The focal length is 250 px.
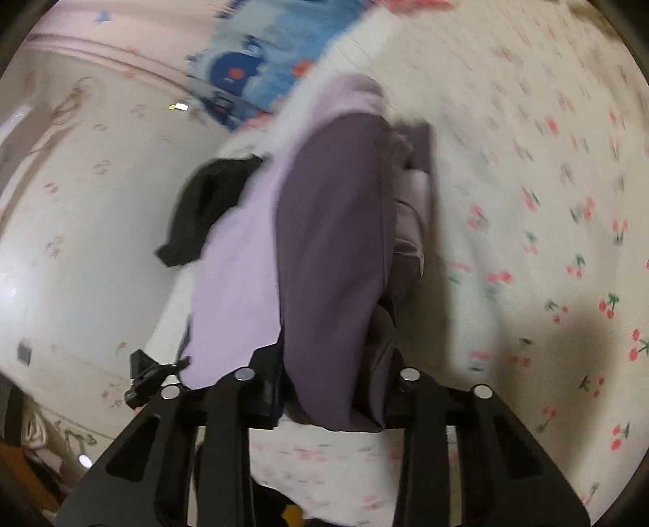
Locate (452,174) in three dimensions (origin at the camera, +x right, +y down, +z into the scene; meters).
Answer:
(0.114, -0.079, 0.189)

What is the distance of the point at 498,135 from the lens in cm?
15.7

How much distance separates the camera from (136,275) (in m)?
0.951

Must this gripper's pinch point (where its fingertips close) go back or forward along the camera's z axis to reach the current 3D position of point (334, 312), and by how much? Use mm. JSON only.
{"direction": "back", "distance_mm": 39}

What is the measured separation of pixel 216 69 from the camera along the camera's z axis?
786mm

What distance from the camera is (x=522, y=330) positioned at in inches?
4.14

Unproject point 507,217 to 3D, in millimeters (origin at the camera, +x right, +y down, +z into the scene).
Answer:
(128, -32, 136)

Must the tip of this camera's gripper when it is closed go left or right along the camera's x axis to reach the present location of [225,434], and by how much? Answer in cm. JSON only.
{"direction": "left", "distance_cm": 2.8}

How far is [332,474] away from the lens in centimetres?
15.5

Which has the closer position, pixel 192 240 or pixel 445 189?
pixel 445 189

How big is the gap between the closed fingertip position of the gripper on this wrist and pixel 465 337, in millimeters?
89

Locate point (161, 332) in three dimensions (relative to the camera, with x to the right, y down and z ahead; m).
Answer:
(-0.585, 0.246, 0.733)

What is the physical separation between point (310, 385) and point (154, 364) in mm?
518

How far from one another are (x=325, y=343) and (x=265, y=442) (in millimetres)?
249

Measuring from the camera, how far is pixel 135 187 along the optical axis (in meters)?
1.024

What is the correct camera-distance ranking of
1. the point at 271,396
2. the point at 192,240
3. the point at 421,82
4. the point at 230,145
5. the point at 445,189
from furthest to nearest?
the point at 230,145, the point at 192,240, the point at 421,82, the point at 445,189, the point at 271,396

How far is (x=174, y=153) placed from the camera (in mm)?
1196

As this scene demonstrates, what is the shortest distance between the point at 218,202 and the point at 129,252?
0.668 metres

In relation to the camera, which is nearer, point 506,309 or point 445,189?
point 506,309

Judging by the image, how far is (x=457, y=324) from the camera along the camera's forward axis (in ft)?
0.464

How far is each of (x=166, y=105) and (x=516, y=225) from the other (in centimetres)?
163.3

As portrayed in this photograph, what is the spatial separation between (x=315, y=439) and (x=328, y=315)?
17.5cm

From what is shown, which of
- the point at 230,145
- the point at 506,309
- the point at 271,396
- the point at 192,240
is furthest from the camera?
the point at 230,145

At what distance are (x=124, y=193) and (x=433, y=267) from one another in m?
1.457

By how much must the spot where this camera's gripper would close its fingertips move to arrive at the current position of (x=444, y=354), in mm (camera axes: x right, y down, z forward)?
(78, 22, 11)

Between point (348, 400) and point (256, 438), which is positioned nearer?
point (348, 400)

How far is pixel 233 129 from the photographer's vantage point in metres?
1.123
